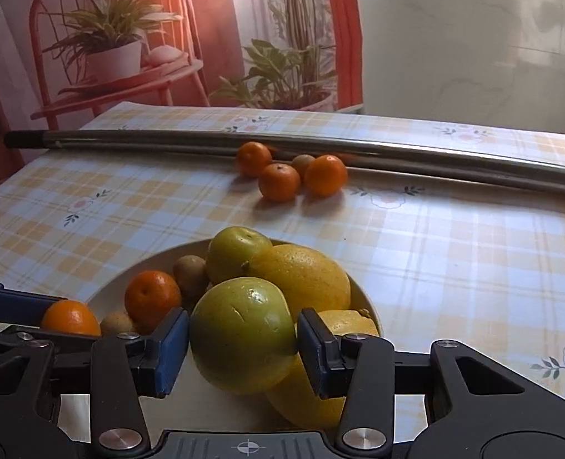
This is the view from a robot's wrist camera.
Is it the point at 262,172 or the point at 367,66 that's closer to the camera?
The point at 262,172
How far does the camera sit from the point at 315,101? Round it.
About 119 cm
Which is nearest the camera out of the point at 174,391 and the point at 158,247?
The point at 174,391
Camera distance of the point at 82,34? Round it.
About 83 cm
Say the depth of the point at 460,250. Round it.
About 30 cm
